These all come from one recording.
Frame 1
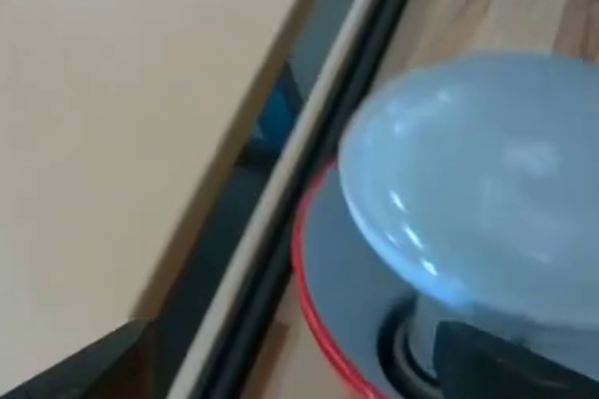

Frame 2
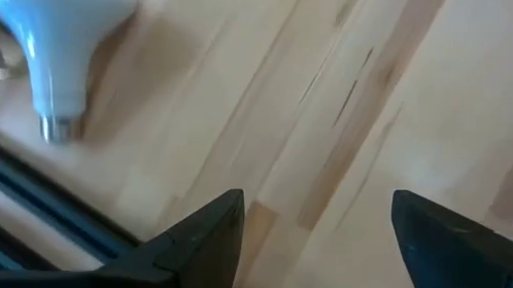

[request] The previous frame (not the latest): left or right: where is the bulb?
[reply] right
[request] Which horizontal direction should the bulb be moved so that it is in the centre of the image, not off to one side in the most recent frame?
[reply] right
